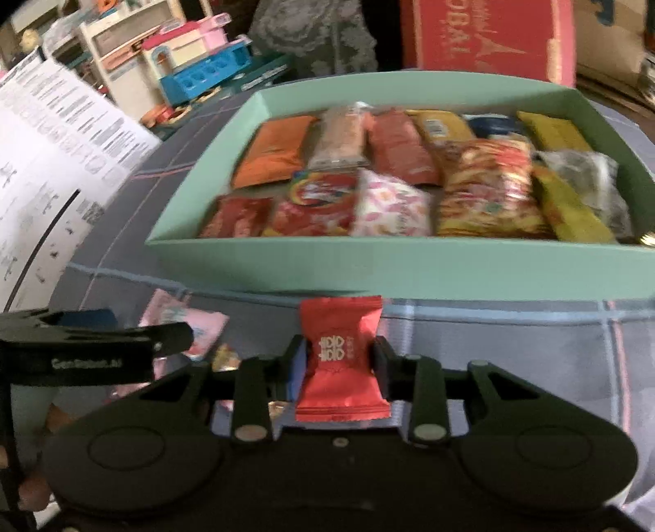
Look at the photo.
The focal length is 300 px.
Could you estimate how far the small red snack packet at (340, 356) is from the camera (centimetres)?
12.6 cm
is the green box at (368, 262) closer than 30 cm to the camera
Yes
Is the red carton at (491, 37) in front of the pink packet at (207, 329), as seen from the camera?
No
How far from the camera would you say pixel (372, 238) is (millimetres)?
147 mm
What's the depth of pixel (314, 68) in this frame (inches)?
34.2 in
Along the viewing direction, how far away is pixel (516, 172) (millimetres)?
169 mm
